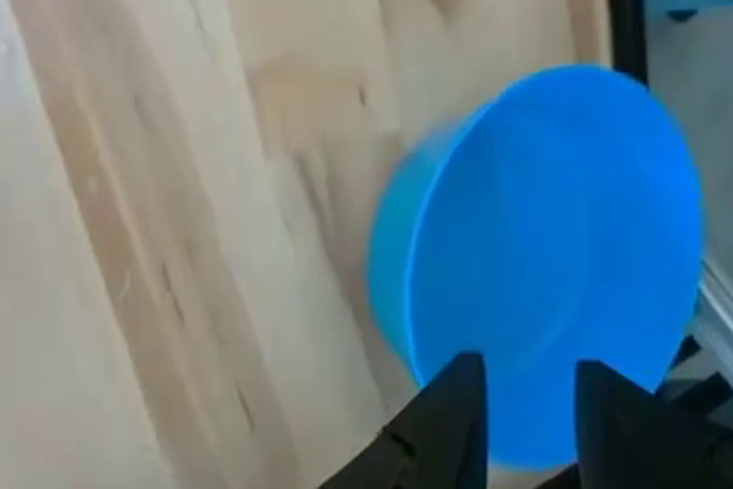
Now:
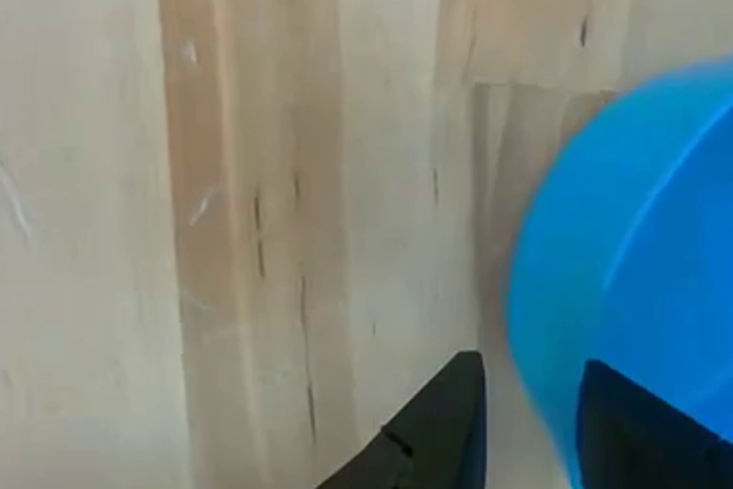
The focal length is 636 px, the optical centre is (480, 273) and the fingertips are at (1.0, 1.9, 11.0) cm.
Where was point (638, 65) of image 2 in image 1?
[411, 108]
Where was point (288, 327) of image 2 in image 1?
[211, 351]
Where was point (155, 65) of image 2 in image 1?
[69, 197]
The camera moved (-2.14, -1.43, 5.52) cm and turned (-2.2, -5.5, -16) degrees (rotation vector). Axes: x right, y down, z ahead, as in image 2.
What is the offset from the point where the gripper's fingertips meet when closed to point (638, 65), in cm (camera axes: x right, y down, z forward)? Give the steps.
In image 1: (411, 108)
Lens distortion: small
Without the rotation = (411, 108) rotated by (2.2, 5.5, 16) degrees = (523, 78)
Disparity in x = 523 - 638 = -115 px
Pixels from centre = 523 - 480 = 43 px
Depth = (focal length × move right - pixels from centre × move ahead) / disparity = (636 × (-2.14) - 43 × 5.52) / (-115) = (-1361.04 - 237.36) / (-115) = -1598.4 / (-115) = 13.9 cm
Right of the camera = (x - centre x) × depth / focal length = (638 - 480) × 13.9 / 636 = 3.5 cm
Down from the camera = (y - centre y) × depth / focal length = (65 - 273) × 13.9 / 636 = -4.5 cm
From the fingertips = (right, down, depth) - fingertips = (3.5, -4.5, 13.9) - (1.0, 1.9, 11.0) = (2.5, -6.4, 2.9) cm
Between the fingers? no
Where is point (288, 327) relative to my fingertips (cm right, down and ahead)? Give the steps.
In image 1: (211, 351)
Lens distortion: small
Without the rotation = (211, 351) rotated by (2.2, 5.5, 16) degrees = (273, 258)
Disparity in y = 258 - 327 = -69 px
Pixels from centre = 258 - 273 = -15 px
Depth = (focal length × move down - pixels from centre × move ahead) / disparity = (636 × (-1.43) - (-15) × 5.52) / (-69) = (-909.48 - (-82.8)) / (-69) = -826.68 / (-69) = 12.0 cm
Right of the camera = (x - centre x) × depth / focal length = (288 - 480) × 12.0 / 636 = -3.6 cm
Down from the camera = (y - centre y) × depth / focal length = (327 - 273) × 12.0 / 636 = 1.0 cm
From the fingertips = (right, down, depth) - fingertips = (-3.6, 1.0, 12.0) - (1.0, 1.9, 11.0) = (-4.6, -0.9, 1.0) cm
Between the fingers? maybe
